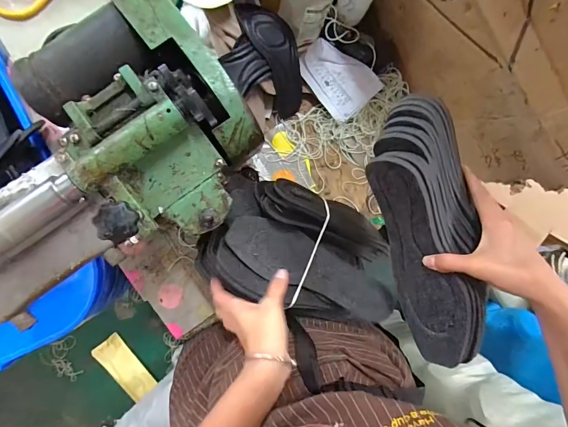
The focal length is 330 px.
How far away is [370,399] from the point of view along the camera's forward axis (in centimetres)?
28.5

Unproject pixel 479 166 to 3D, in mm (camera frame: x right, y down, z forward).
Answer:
(340, -81, 576)

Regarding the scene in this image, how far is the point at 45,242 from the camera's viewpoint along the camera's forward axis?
38.2 centimetres

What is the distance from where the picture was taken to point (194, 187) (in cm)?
39.8

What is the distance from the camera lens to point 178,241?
1.990ft

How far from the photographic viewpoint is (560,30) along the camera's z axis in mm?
347

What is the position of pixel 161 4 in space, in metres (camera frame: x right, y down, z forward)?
(-0.143, -0.244, 0.387)

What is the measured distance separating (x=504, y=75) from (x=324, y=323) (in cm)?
41.6

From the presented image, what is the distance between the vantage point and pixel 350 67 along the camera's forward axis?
60.6 cm

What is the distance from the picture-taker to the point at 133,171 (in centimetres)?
39.0

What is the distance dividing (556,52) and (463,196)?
0.18 meters

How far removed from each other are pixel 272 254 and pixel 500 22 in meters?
0.39

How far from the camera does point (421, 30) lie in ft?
1.73

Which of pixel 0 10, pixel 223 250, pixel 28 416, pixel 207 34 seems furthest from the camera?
pixel 28 416

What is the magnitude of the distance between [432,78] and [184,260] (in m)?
0.55

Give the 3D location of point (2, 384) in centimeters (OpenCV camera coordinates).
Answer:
(-112.5, 68.3, 132.6)

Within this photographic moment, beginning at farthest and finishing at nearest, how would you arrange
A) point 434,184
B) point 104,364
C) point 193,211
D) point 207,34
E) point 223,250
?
1. point 104,364
2. point 207,34
3. point 223,250
4. point 193,211
5. point 434,184

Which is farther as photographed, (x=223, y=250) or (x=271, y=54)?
(x=271, y=54)

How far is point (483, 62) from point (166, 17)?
409 mm

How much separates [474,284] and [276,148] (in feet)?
1.30

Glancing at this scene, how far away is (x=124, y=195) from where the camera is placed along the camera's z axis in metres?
0.36

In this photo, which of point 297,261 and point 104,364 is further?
point 104,364

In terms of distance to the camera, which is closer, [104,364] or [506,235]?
[506,235]
